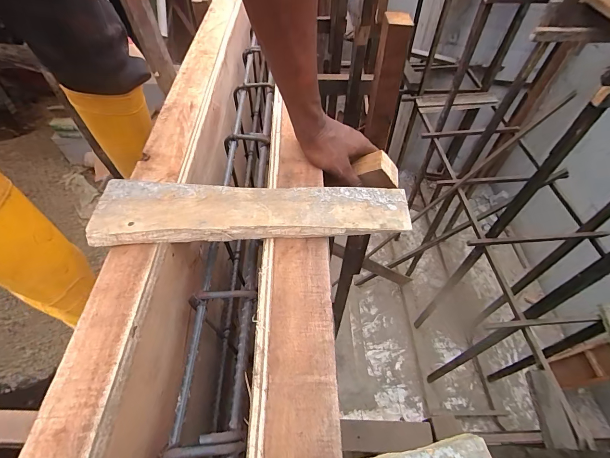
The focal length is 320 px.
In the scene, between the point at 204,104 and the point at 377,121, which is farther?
the point at 377,121

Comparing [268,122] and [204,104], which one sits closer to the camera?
[204,104]

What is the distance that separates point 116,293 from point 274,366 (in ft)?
0.574

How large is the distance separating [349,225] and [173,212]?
19.3 cm

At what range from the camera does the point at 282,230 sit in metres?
0.343

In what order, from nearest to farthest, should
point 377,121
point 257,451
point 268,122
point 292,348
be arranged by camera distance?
point 257,451 → point 292,348 → point 268,122 → point 377,121

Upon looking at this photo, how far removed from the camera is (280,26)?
0.297 m

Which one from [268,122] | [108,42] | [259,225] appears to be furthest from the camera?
[268,122]

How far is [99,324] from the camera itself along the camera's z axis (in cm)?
29.5

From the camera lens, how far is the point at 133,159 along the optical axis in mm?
600

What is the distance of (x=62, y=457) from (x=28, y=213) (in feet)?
1.141

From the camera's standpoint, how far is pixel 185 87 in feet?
1.731

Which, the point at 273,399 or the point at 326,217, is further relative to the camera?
the point at 326,217

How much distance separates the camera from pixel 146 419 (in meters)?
0.298

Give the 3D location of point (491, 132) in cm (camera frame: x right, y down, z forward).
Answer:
(139.5, -72.6, 236.0)

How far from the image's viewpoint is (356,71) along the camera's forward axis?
1.197 metres

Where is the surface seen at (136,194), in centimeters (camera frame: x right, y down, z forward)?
(-19.4, -4.0, 36.2)

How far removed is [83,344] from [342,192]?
0.964ft

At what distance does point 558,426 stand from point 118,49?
2.073 meters

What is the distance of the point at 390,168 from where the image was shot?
0.433 metres

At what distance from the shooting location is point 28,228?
1.416 ft

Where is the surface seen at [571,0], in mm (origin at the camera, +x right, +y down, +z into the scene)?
(1324, -1133, 1565)

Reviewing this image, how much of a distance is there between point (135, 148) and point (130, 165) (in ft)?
0.112
